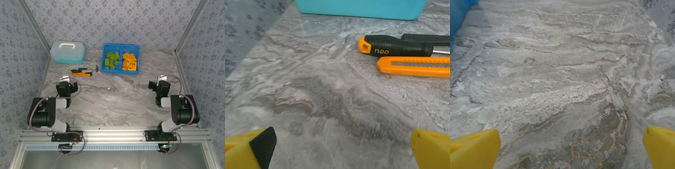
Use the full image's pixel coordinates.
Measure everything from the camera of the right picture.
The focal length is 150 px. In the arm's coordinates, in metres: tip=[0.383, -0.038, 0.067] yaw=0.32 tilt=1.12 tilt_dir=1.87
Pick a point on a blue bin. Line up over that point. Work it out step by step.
Blue bin: at (459, 8)
Spot straight below the gripper: (569, 153)
Gap right in the image ≈ -0.177 m
Gap up in the image ≈ 0.207 m
Image right, in the arm's axes = (cos(yaw), sin(yaw)) = (cos(0.32), sin(0.32)) = (0.949, 0.315)
Image up, in the arm's axes = (-sin(yaw), cos(yaw)) = (-0.315, 0.949)
Move = gap right × image right + gap up × image up = -0.177 × (0.949, 0.315) + 0.207 × (-0.315, 0.949) = (-0.233, 0.141) m
Goal = tip + move = (0.383, -0.038) + (-0.233, 0.141) = (0.150, 0.103) m
Length of the move = √((-0.233)² + 0.141²) = 0.272 m
Already lined up (within 0.02 m)? 0.272 ≥ 0.02, so no
